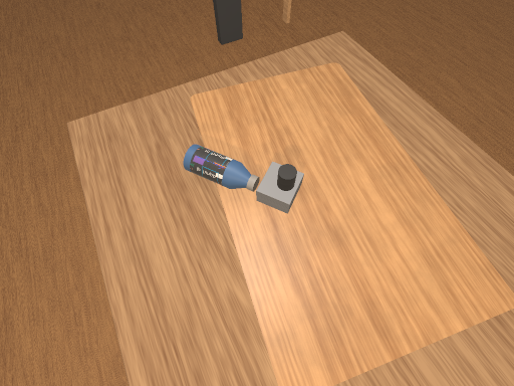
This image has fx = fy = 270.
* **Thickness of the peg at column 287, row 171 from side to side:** 0.03 meters
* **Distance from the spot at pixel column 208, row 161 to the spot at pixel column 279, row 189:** 0.14 meters
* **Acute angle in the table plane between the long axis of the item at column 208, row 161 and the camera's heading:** 63 deg
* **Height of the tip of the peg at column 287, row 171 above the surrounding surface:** 0.04 meters
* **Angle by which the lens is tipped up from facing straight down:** 29 deg
